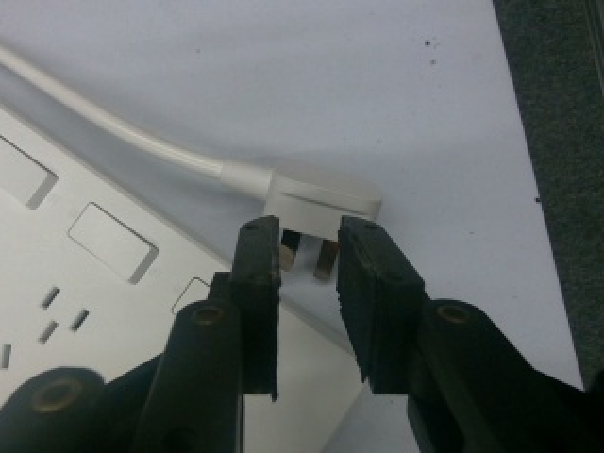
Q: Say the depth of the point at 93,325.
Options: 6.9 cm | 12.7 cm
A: 12.7 cm
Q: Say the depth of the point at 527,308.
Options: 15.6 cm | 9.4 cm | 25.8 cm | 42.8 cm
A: 15.6 cm
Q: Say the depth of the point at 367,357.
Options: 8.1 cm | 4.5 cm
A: 8.1 cm
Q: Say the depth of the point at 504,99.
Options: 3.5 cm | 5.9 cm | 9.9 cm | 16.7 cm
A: 16.7 cm
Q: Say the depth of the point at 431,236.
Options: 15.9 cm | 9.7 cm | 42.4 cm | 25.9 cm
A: 15.9 cm
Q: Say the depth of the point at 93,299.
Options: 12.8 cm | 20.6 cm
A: 12.8 cm
